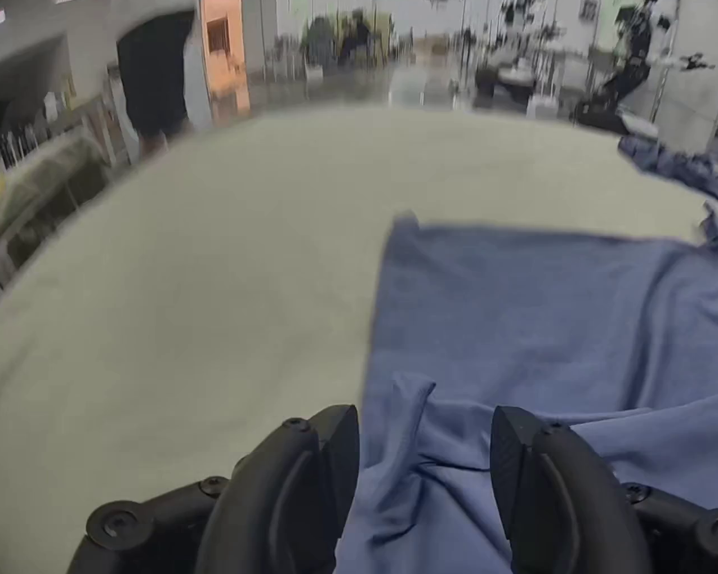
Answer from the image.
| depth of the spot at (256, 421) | 19 cm |
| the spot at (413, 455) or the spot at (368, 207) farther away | the spot at (368, 207) |
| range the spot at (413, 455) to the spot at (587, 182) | 50 cm |
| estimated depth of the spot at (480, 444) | 16 cm |
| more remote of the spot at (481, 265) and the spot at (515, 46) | the spot at (515, 46) |
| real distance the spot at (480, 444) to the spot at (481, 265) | 16 cm |
